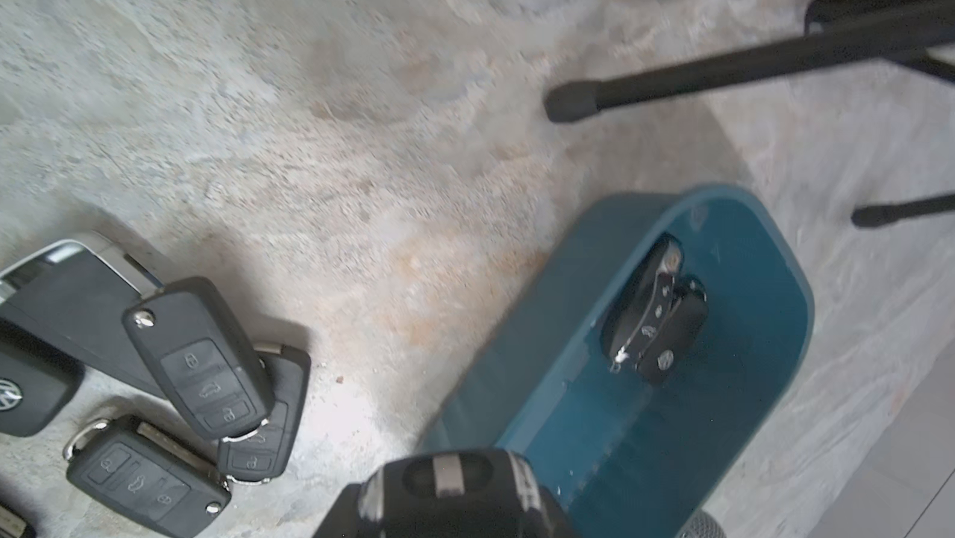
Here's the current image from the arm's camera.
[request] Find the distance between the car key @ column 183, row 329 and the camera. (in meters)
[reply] 0.150 m
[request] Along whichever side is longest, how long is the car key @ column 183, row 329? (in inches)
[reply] 2.6 in
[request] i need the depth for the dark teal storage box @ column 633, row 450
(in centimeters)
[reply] 28.2 cm
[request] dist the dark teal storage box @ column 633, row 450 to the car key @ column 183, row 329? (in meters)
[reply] 0.279 m
